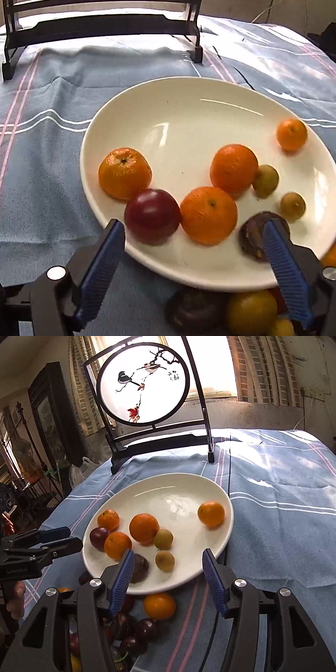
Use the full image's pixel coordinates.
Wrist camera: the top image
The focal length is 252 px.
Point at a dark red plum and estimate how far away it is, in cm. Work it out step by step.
Position in the image: (152, 216)
Edge pixels: (135, 196), (169, 237)
Size in pixels = sqrt((169 - 135)^2 + (237 - 196)^2) = 53 px
True size: about 3.8 cm
Distance = focal length * true size / size in pixels = 252 * 3.8 / 53 = 18.1 cm
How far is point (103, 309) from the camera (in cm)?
14.4
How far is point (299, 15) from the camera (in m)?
1.16
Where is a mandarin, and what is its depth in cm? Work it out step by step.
Position in the image: (208, 215)
Edge pixels: (187, 194), (228, 236)
Size in pixels = sqrt((228 - 187)^2 + (236 - 194)^2) = 59 px
True size: about 4.5 cm
Distance = focal length * true size / size in pixels = 252 * 4.5 / 59 = 19.2 cm
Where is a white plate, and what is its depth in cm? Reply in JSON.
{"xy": [180, 109], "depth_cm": 29.3}
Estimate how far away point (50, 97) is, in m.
0.26
